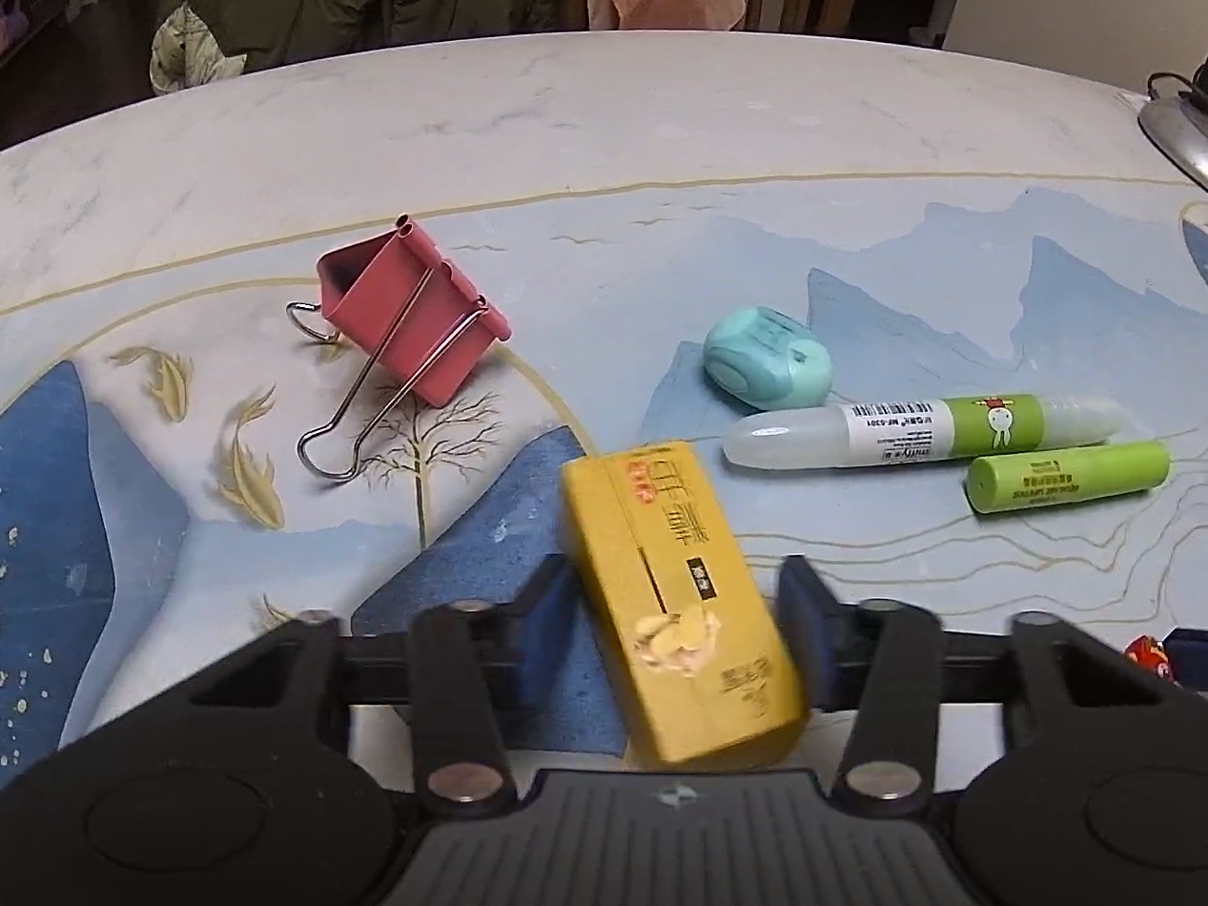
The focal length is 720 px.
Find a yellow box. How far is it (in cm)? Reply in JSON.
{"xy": [684, 604], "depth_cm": 13.6}
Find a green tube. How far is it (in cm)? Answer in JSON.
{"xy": [1070, 476], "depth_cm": 19.3}
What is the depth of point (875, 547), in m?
0.188
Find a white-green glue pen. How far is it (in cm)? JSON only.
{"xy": [922, 429], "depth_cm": 19.6}
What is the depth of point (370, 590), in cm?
16.2
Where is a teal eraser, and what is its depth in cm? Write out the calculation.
Position in the image: (767, 356)
Edges: (707, 334), (831, 390)
Apparent size = √((831 − 707)² + (390 − 334)²) = 136 px
Physical size ≈ 4.0 cm
Depth = focal length × physical size ÷ apparent size = 720 × 4.0 ÷ 136 = 21.2 cm
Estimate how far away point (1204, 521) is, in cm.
20.7
